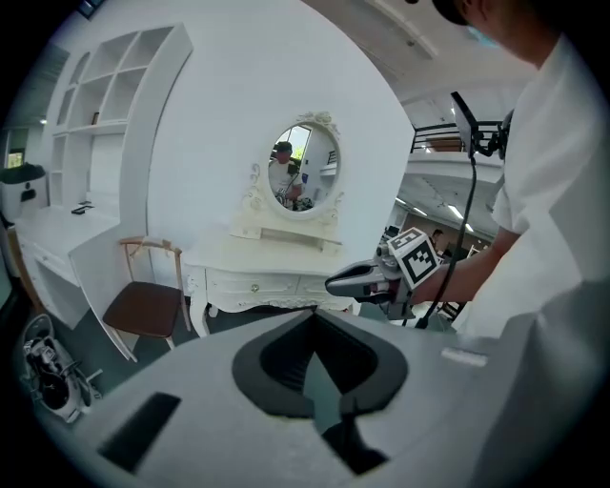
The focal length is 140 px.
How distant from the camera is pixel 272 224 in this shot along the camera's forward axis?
3.110 feet

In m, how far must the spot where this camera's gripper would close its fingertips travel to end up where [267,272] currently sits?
0.559

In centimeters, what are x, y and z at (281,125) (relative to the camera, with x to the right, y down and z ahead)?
(-16.7, -74.1, 74.5)

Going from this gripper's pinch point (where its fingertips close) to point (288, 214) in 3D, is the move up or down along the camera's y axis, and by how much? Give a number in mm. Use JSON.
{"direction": "up", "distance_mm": 252}

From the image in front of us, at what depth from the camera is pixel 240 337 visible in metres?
0.068

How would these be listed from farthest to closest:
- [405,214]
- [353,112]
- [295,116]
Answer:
[405,214] → [353,112] → [295,116]

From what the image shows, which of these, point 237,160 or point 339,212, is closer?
point 237,160

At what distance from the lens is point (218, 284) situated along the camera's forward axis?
1.843 feet

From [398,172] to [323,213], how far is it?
93.1cm

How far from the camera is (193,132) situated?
2.037 ft

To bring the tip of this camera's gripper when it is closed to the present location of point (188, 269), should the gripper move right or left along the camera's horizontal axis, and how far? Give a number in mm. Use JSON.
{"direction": "left", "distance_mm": 500}

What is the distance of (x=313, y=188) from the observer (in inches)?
40.87

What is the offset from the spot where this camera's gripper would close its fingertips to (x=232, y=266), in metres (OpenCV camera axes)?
(-0.333, 0.046, 0.457)

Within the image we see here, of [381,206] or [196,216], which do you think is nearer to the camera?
[196,216]

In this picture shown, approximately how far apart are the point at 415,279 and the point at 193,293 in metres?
0.778

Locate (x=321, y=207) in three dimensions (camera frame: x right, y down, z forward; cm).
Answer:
(10.1, -27.2, 106.3)

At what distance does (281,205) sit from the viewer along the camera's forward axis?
3.134 ft

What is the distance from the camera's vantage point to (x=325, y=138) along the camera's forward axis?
3.006 feet

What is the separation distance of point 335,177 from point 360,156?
290 millimetres

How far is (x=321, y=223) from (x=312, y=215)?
0.107 metres

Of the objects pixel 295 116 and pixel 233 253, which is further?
pixel 295 116

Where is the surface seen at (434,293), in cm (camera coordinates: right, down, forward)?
(23.2, 9.2, 20.7)

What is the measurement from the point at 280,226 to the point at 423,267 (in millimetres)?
895

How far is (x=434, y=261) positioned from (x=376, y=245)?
1.388 m

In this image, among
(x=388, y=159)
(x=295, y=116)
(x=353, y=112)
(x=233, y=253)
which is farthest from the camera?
(x=388, y=159)

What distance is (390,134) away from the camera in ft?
3.370

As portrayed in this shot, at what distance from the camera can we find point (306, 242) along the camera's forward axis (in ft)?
3.409
